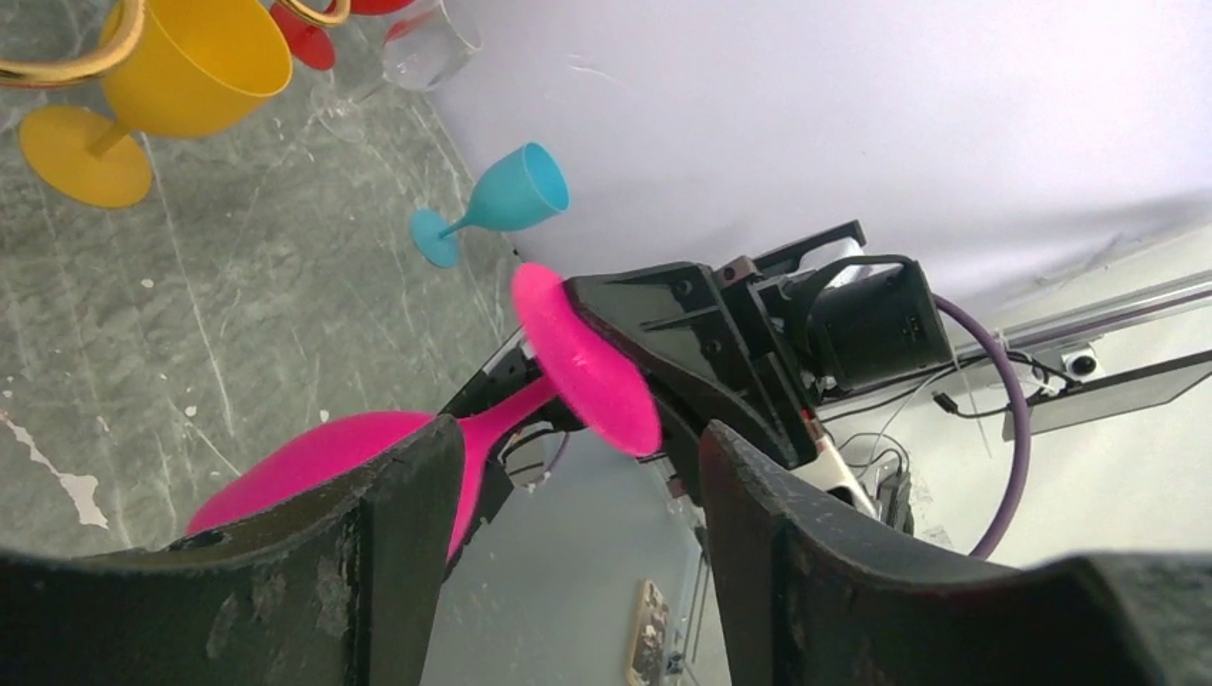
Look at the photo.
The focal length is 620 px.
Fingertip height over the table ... 36.0 cm
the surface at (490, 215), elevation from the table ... 9.5 cm
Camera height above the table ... 43.4 cm
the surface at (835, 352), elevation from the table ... 39.9 cm
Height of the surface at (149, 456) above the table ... 0.0 cm
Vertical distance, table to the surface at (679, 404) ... 34.4 cm
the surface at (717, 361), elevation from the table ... 36.0 cm
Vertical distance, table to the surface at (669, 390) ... 34.5 cm
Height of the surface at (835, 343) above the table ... 40.1 cm
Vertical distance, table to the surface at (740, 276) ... 38.0 cm
